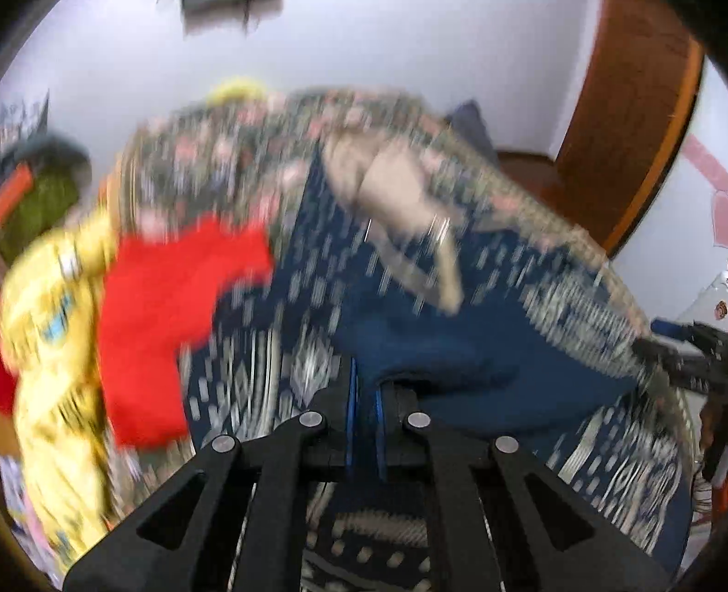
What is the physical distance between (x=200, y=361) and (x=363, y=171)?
0.905 ft

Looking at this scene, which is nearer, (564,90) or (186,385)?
(186,385)

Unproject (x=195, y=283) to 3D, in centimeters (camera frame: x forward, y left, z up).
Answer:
(27.7, 18.9, 1.4)

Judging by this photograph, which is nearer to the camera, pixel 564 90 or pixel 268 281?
pixel 268 281

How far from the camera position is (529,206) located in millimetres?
408

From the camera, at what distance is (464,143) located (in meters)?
0.548

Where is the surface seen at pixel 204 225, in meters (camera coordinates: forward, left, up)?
(0.379, 0.246, 0.108)

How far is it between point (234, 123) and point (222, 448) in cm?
56.8

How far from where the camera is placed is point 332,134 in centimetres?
39.2

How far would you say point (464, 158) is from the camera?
1.639ft

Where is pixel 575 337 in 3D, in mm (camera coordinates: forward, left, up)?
(224, -212, -42)

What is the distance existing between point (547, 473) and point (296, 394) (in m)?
0.180

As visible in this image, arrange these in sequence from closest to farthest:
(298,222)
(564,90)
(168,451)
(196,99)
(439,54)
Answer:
(168,451) → (298,222) → (196,99) → (439,54) → (564,90)

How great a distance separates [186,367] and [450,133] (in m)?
0.668

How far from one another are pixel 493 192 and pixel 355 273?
1.092ft

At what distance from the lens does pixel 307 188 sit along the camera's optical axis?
1.128ft

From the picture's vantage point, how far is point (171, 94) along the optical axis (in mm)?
785

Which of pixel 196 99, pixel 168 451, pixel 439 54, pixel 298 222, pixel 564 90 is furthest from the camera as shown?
pixel 564 90

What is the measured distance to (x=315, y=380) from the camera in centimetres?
20.4

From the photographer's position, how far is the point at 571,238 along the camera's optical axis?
1.123 feet

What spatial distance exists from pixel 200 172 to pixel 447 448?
19.27 inches

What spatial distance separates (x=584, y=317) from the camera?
23.7 centimetres

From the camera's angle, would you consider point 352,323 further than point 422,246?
No
